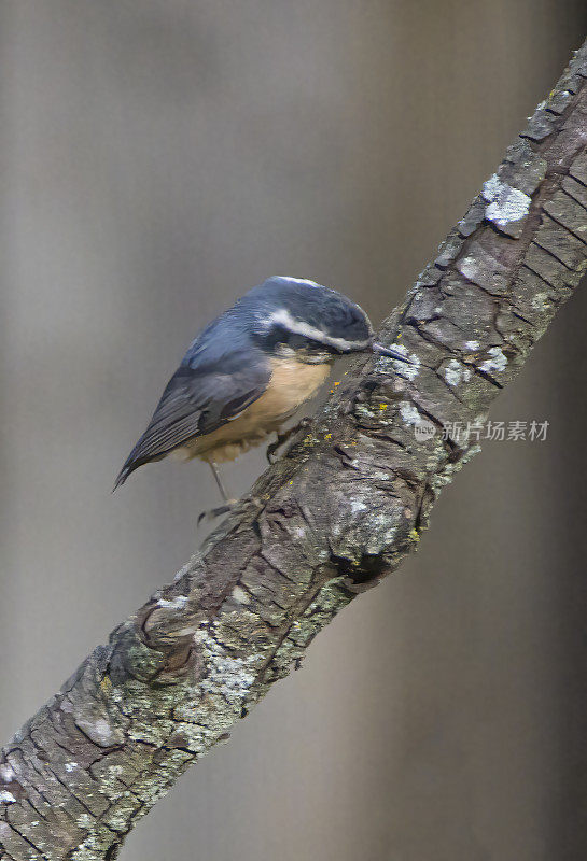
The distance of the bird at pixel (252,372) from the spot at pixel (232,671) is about 0.09 m.
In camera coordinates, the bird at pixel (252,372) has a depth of 0.35 m.
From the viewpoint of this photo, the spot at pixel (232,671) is 0.31 m away.
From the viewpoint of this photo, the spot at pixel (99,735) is 0.31 m away.
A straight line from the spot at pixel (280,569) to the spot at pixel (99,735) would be 0.07 m long.
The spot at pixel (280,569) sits 0.31 m from the camera.
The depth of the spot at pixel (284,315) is 0.34 m.
